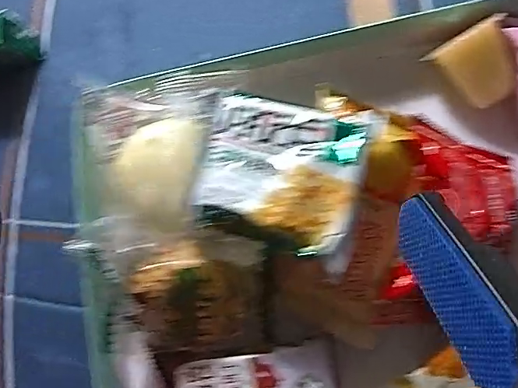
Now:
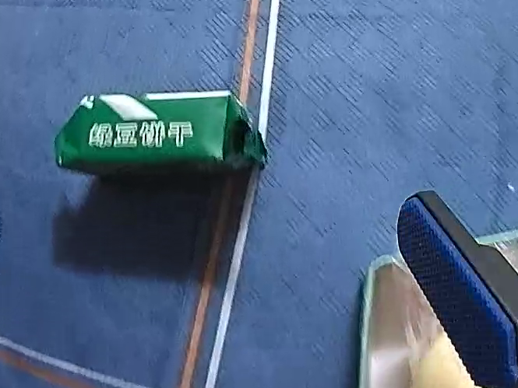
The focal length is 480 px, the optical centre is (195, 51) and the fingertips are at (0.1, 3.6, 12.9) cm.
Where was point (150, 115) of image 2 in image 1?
out of view
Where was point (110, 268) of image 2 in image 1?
out of view
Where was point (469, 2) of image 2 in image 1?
out of view
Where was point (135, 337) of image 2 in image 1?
out of view
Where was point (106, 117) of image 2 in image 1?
out of view
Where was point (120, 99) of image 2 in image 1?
out of view
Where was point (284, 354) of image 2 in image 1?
[58, 180]
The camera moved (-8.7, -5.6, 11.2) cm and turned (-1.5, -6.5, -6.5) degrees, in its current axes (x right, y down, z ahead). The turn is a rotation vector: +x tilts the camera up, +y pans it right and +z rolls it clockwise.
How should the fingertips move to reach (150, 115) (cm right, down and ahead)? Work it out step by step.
Same point in image 1: out of view, so can't triangulate
Depth by eye ≈ 16.7 cm
Right of the camera = (x - centre x) × depth / focal length = (150 - 195) × 16.7 / 480 = -1.6 cm
Down from the camera = (y - centre y) × depth / focal length = (115 - 51) × 16.7 / 480 = 2.2 cm
From the fingertips = (right, down, depth) - fingertips = (-1.6, 2.2, 16.7) - (0.1, 3.6, 12.9) = (-1.7, -1.4, 3.8) cm
Between the fingers? no
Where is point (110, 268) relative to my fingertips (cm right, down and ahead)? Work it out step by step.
Same point in image 1: out of view, so can't triangulate
Depth by eye ≈ 18.5 cm
Right of the camera ≈ -3.6 cm
Down from the camera ≈ 9.2 cm
From the fingertips = (right, down, depth) - fingertips = (-3.6, 9.2, 18.5) - (0.1, 3.6, 12.9) = (-3.7, 5.6, 5.6) cm
Between the fingers? no
